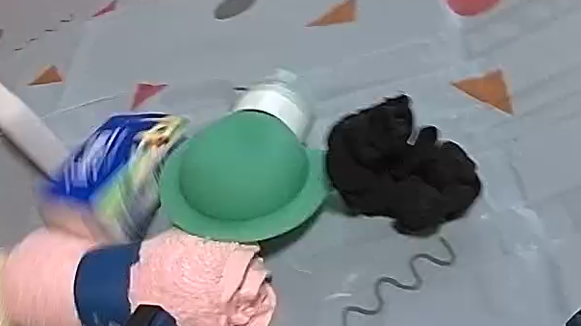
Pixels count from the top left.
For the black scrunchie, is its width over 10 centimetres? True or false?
false

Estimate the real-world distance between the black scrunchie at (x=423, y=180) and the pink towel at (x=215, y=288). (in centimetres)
9.4 centimetres

